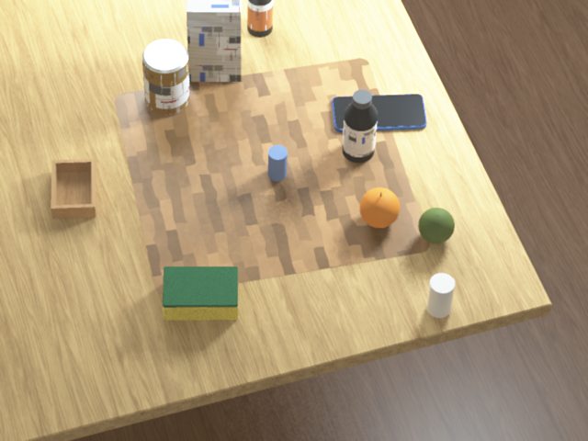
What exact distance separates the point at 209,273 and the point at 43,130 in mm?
420

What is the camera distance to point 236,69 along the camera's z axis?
310.9cm

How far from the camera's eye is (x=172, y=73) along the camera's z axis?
3006 millimetres

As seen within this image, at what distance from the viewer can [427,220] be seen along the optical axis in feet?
9.52

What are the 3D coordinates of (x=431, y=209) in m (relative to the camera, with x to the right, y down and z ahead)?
(0.213, -0.016, 2.911)

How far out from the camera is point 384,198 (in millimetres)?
2916

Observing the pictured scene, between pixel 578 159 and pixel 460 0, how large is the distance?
1.629ft

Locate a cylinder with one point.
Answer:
(277, 163)

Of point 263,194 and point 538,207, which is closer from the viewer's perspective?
point 263,194

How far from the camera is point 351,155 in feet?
9.92

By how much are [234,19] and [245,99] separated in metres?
0.16

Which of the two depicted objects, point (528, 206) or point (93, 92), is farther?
point (528, 206)

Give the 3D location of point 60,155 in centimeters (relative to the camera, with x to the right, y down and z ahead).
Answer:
(-37.7, -10.4, 302.9)

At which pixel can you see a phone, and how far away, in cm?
(388, 110), 309.3 cm

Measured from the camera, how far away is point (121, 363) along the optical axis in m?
2.79

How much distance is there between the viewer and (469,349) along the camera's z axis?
3546mm

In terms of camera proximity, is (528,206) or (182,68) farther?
(528,206)

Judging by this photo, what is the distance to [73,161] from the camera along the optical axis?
2.99 metres

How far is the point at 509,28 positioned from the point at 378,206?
1259mm
